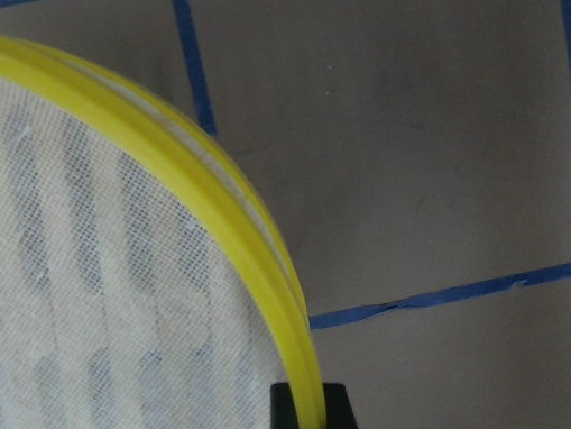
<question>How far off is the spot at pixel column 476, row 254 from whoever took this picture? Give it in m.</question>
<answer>0.34 m</answer>
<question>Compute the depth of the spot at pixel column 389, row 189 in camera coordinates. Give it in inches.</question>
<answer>13 in</answer>
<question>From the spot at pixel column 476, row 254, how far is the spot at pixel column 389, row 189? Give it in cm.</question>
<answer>7 cm</answer>
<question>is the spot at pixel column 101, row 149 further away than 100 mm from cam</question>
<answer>yes</answer>
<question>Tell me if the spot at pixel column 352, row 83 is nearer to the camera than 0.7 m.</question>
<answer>yes</answer>
